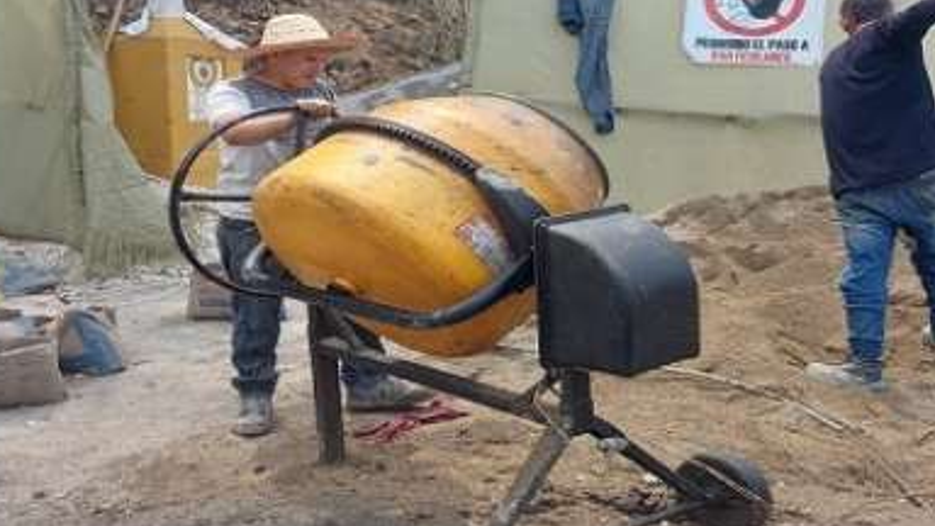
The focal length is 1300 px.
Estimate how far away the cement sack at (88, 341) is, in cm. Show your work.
Opposite edges: (91, 308), (91, 376)
Physical size ≈ 27.0 cm
Apparent size = 376 − 308 = 68 px
Depth = focal length × physical size ÷ apparent size = 1300 × 27.0 ÷ 68 = 516.2 cm
